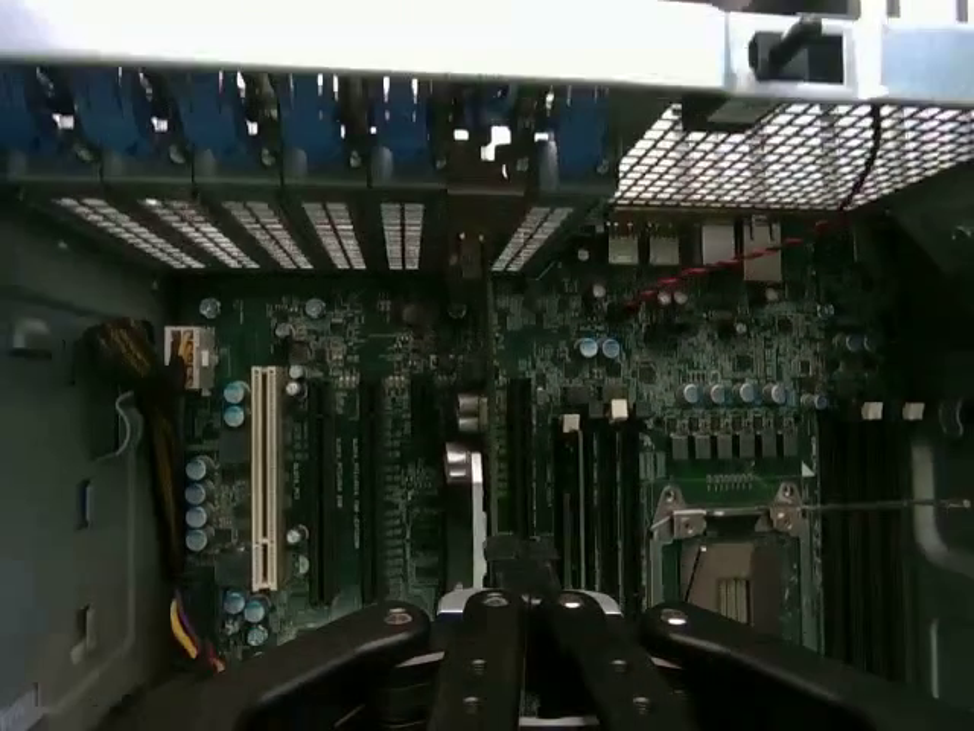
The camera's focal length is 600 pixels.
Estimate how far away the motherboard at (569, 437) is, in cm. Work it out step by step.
Real size ~ 27.3 cm
Edges: (184, 447), (815, 432)
Apparent size = sqrt((815 - 184)**2 + (447 - 432)**2) = 631 px
Distance from the camera = focal length * real size / apparent size = 600 * 27.3 / 631 = 26.0 cm
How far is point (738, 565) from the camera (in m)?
0.263
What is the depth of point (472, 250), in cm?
20.8
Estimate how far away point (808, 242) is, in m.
0.276
